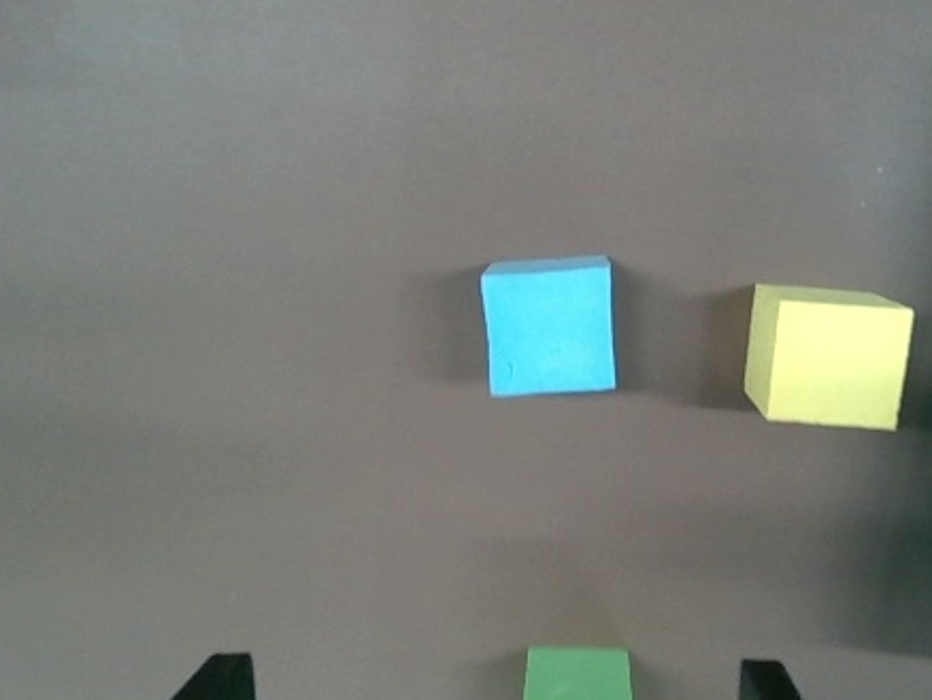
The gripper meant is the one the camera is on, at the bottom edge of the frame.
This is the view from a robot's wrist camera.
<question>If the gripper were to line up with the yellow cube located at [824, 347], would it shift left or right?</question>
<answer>Right.</answer>
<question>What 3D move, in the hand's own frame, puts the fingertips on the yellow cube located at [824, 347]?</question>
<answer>Right 14.0 centimetres; up 4.7 centimetres; forward 23.4 centimetres.</answer>
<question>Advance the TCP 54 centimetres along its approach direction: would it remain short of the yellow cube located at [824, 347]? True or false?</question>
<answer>False.</answer>
